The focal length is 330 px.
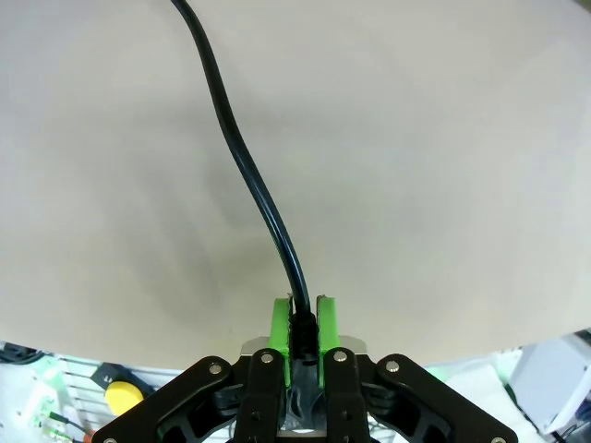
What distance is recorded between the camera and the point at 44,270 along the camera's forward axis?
0.224 metres

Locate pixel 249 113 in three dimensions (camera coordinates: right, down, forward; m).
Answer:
(-0.031, -0.077, 0.214)

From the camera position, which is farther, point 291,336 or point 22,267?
point 22,267

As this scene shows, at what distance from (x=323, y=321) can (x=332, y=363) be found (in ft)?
0.087

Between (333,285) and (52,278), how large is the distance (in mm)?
236

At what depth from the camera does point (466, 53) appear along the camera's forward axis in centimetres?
21.7

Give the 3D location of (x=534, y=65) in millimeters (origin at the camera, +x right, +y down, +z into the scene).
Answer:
(217, -149, 224)

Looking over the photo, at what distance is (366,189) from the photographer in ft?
0.787

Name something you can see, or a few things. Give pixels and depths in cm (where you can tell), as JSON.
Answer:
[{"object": "table", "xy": [434, 137], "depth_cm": 23.5}, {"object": "cable", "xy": [243, 156]}]

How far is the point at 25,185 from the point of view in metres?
0.203

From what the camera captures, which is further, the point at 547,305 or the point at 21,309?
the point at 547,305

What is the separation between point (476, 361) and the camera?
0.492 metres

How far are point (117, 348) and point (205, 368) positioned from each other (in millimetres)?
210

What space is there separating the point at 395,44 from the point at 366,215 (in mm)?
130

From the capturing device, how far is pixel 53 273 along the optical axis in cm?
22.6

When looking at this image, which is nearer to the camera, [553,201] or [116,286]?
[116,286]

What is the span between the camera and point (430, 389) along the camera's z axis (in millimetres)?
85

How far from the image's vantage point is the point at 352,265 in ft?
0.840
